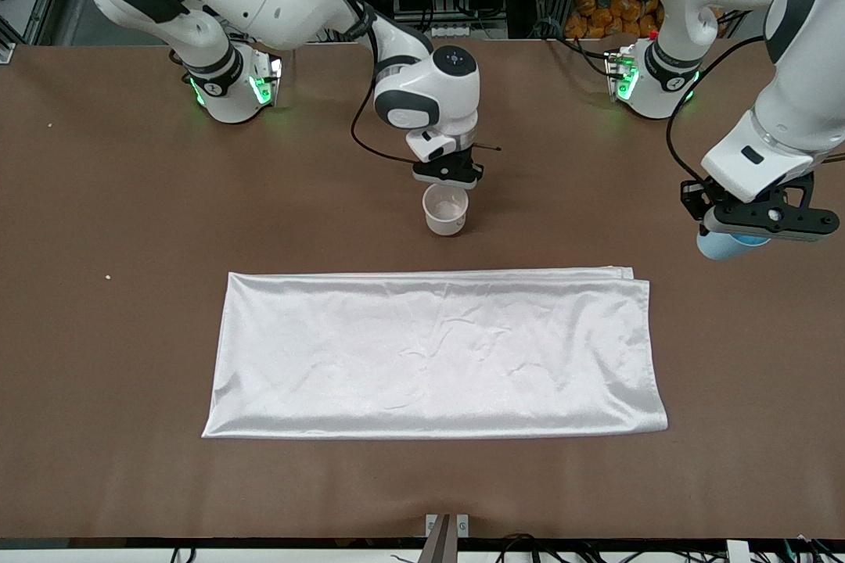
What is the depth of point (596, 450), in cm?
99.7
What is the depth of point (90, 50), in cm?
136.2
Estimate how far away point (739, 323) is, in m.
1.079
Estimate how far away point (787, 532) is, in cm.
93.7
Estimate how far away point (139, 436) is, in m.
1.025
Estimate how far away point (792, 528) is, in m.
0.941
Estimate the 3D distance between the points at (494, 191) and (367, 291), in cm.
37.4
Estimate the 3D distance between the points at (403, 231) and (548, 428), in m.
0.519
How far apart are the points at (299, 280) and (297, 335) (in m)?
0.119
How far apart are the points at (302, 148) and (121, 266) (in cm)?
48.4
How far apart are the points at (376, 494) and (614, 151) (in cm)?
92.1
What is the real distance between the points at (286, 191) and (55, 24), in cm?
214.7
